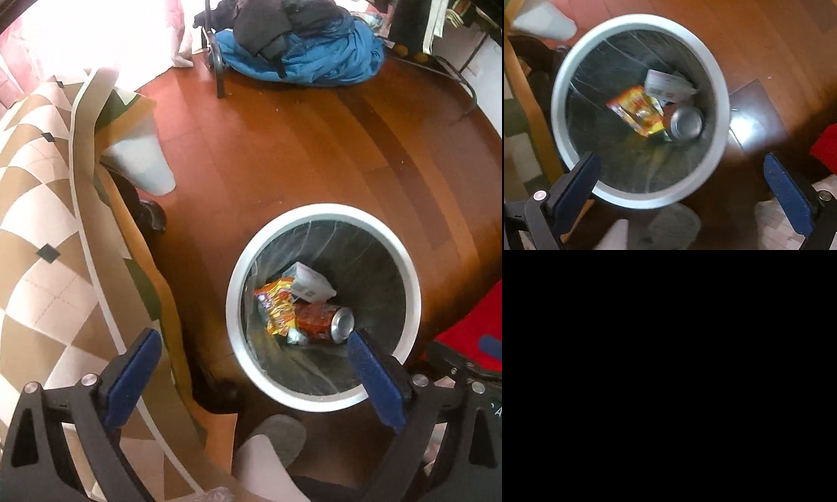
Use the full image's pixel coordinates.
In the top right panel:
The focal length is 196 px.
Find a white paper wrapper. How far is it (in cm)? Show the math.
Pixel: (667, 83)
Opposite edges: (667, 102), (673, 75)
Size in the image = sqrt((673 - 667)^2 + (102 - 75)^2) = 28 px
Actual size: about 5.7 cm
Depth = focal length * actual size / size in the image = 196 * 5.7 / 28 = 39.9 cm
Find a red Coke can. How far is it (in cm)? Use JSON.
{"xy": [686, 125], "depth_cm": 32.5}
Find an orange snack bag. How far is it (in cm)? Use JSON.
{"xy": [637, 112], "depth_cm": 38.4}
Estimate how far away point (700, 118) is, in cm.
32.5
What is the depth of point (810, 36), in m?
0.425
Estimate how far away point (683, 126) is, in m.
0.325
